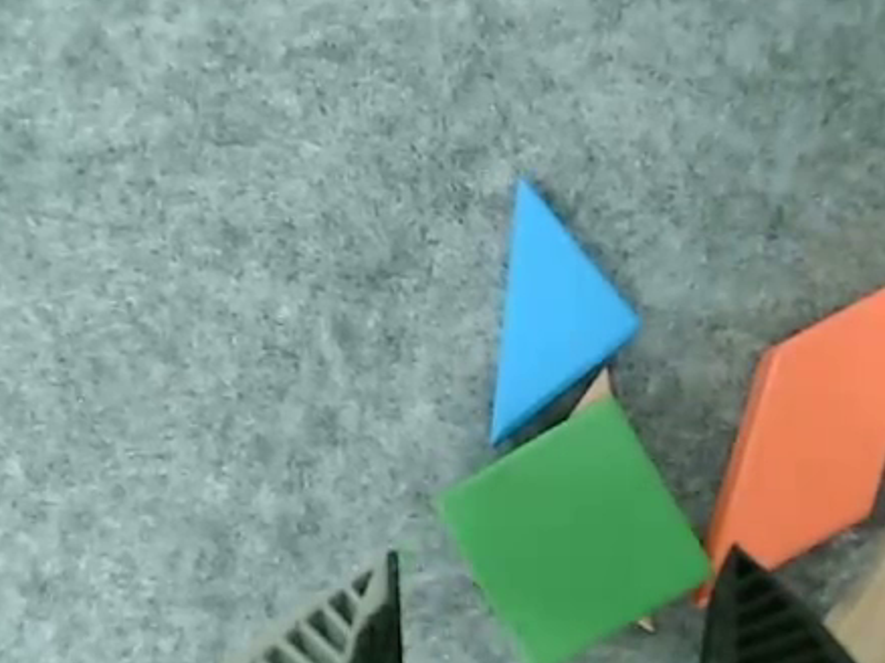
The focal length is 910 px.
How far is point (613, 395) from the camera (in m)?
0.15
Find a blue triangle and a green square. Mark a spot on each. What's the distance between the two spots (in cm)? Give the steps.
Blue triangle: pixel (550, 318), depth: about 14.6 cm
Green square: pixel (570, 530), depth: about 14.0 cm
Offset in the image plane: about 3.3 cm
Depth offset = 14.6 - 14.0 = 0.6 cm
Total distance = sqrt(offset in the image plane^2 + depth offset^2) = sqrt(3.3^2 + 0.6^2) = 3.4 cm
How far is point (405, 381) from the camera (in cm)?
15.3
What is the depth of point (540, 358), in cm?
14.6
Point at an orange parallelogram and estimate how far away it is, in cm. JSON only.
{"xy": [827, 429], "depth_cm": 14.9}
